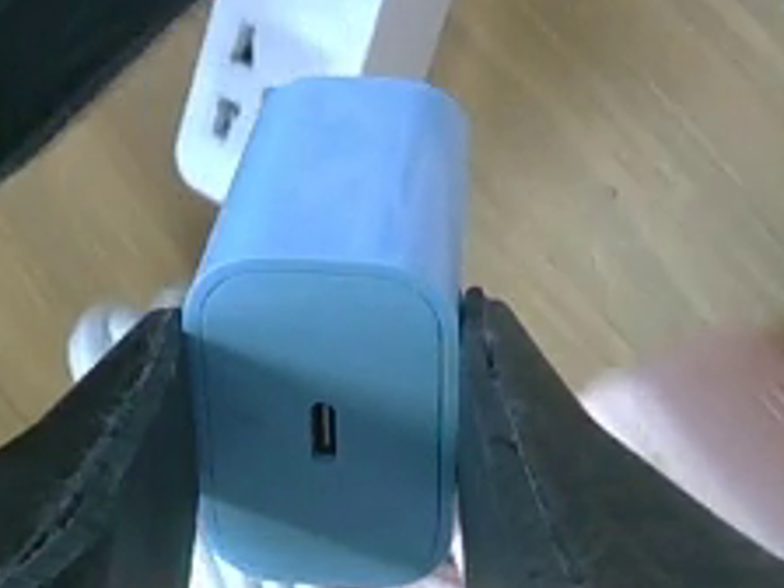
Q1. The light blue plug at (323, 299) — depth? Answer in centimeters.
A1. Roughly 13 cm

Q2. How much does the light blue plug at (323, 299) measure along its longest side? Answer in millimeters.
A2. Roughly 57 mm

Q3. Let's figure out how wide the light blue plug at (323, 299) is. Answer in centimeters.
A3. Roughly 3 cm

